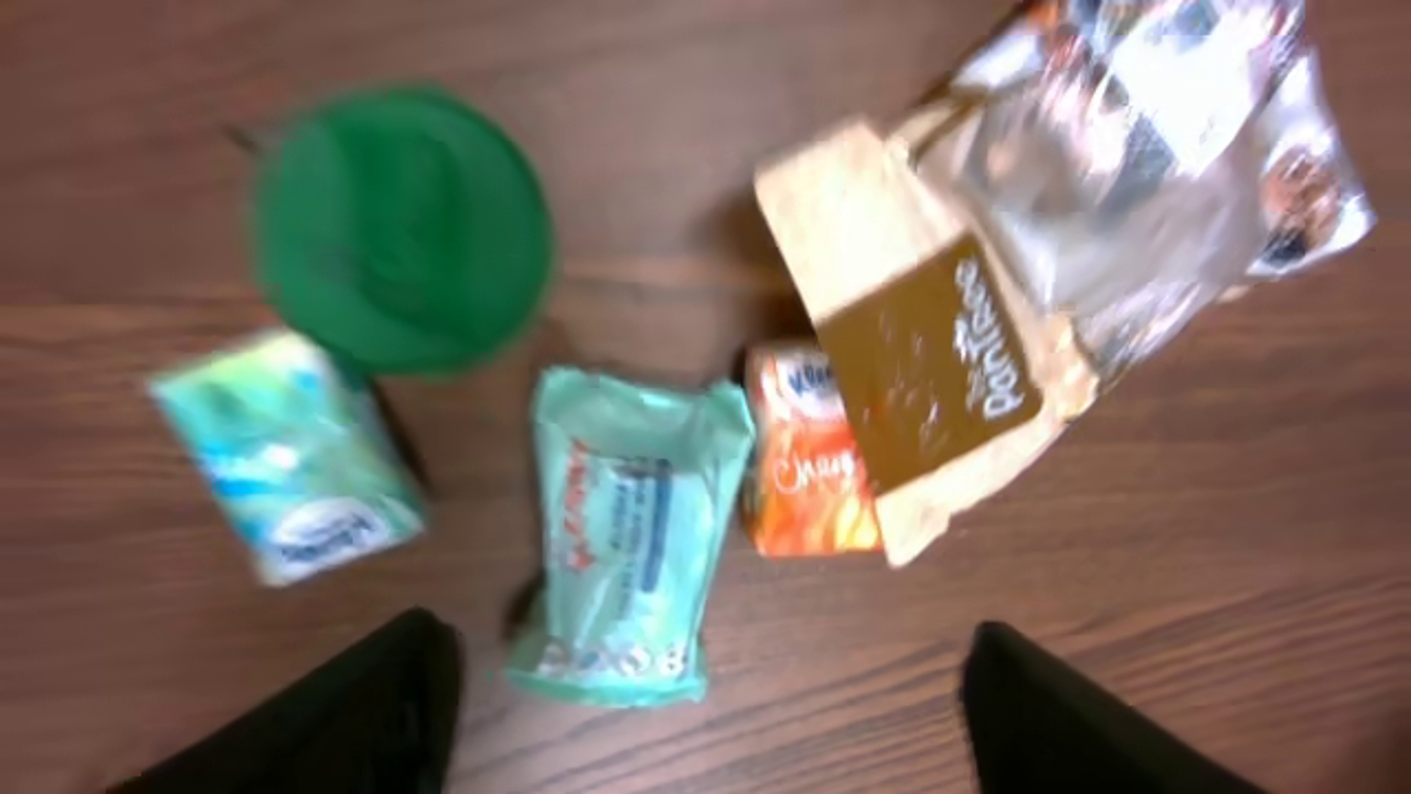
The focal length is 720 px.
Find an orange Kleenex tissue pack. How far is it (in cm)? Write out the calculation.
Position in the image: (810, 497)
Opposite edges: (773, 344), (820, 555)
Apparent size = √((820 - 773)² + (555 - 344)²) = 216 px
Physical size ≈ 7.6 cm
Distance from the camera = focal length · physical size / apparent size = 720 · 7.6 / 216 = 25.3 cm
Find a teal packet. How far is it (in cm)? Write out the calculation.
Position in the image: (644, 448)
Opposite edges: (615, 707), (647, 389)
Apparent size = √((647 - 615)² + (707 - 389)²) = 320 px
Physical size ≈ 11.3 cm
Distance from the camera = focal length · physical size / apparent size = 720 · 11.3 / 320 = 25.4 cm
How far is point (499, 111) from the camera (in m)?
0.238
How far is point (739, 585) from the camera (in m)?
0.279
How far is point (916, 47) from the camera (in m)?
0.256
